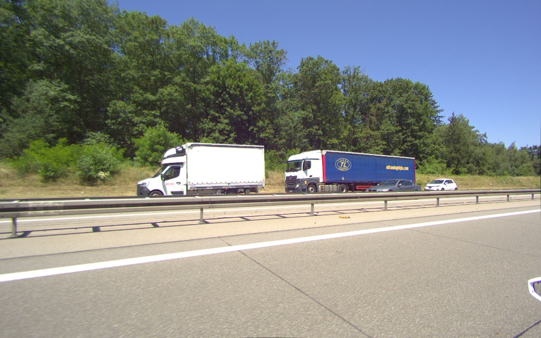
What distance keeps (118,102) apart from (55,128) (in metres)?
8.01

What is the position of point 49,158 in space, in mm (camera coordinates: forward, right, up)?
(22158, -17840, 994)

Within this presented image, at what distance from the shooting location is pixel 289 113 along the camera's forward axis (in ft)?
169

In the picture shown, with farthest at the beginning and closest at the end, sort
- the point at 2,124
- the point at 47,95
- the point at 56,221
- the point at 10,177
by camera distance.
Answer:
1. the point at 47,95
2. the point at 2,124
3. the point at 10,177
4. the point at 56,221

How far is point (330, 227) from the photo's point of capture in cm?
727

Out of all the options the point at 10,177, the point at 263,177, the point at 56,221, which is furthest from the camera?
the point at 10,177

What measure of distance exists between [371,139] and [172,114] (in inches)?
1626

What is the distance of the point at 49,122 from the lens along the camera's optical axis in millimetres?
34458

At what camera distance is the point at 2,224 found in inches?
273

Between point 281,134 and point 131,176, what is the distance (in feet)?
117

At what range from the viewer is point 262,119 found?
1816 inches

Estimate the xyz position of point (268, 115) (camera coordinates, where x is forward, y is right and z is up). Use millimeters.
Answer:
(48687, -803, 9370)

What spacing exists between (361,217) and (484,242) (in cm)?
345

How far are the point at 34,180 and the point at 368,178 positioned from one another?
2921 centimetres

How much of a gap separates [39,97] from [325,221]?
123 ft

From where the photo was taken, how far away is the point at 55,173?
896 inches

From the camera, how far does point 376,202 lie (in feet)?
44.4

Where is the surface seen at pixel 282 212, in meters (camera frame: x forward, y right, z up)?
(9.74, 0.34, -1.39)

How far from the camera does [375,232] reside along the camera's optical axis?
6756 millimetres

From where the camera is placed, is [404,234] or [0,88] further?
[0,88]

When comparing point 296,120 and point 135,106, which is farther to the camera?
point 296,120

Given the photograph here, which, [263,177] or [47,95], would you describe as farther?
[47,95]

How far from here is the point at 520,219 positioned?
926cm
